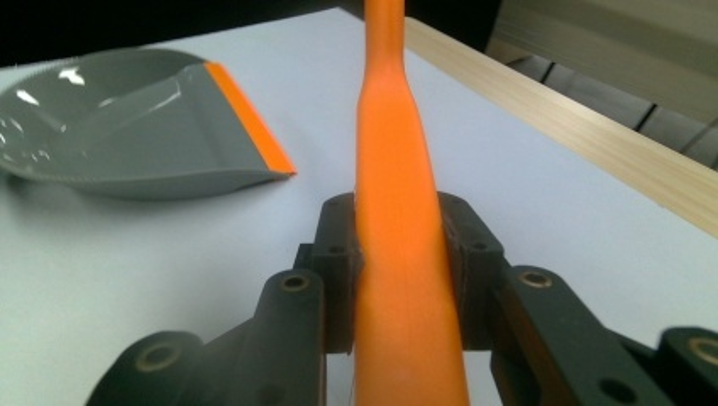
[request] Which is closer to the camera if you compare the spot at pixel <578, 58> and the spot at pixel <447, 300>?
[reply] spot at pixel <447, 300>
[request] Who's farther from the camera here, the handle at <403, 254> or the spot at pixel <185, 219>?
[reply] spot at pixel <185, 219>
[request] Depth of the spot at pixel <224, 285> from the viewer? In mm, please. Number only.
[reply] 173
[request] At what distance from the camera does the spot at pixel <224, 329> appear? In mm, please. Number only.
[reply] 157
